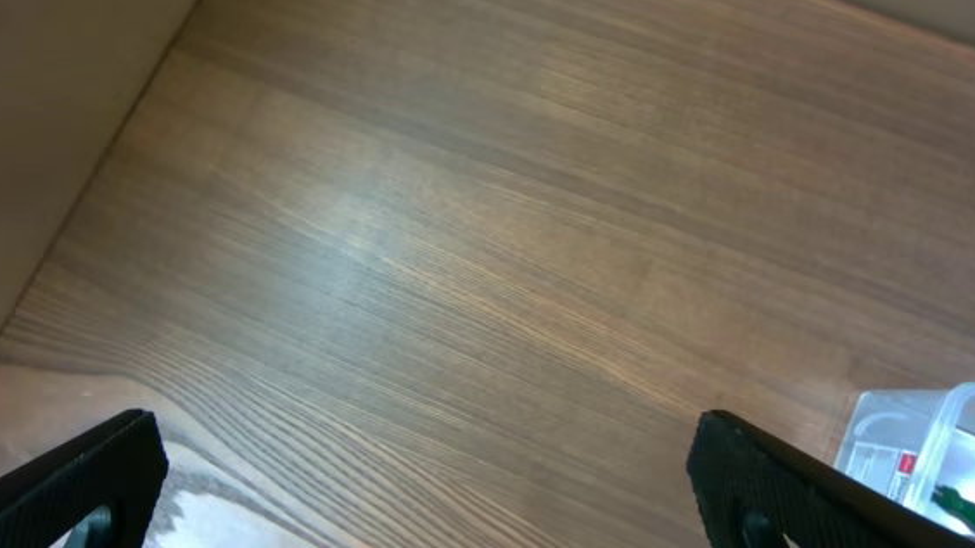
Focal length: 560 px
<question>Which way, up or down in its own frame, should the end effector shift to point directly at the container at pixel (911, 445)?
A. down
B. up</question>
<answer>A. down</answer>
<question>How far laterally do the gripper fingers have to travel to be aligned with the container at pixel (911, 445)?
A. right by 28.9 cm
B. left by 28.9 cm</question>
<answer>A. right by 28.9 cm</answer>
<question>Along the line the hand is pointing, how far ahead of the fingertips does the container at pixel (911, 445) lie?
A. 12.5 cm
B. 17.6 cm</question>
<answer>B. 17.6 cm</answer>
